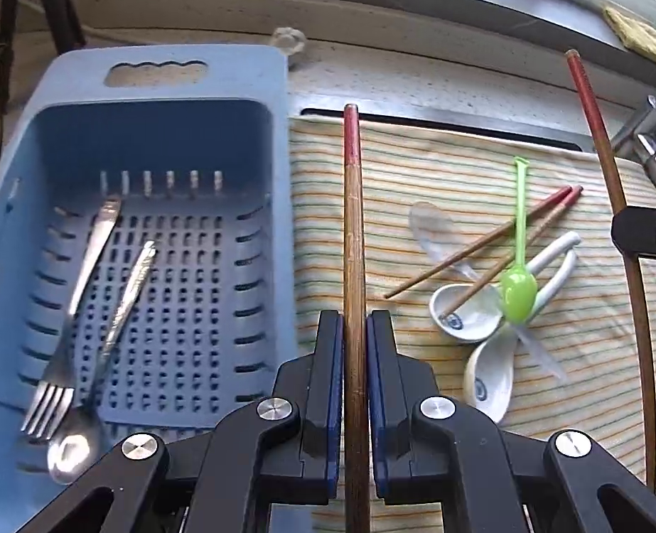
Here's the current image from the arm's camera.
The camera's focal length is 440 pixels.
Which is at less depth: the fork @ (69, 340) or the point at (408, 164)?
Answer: fork @ (69, 340)
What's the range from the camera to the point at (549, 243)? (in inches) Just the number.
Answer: 12.1
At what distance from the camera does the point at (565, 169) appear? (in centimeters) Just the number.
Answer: 35.4
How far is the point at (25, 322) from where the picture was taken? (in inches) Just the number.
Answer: 8.7
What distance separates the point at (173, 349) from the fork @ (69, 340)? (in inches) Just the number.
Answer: 2.7
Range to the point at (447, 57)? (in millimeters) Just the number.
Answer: 450
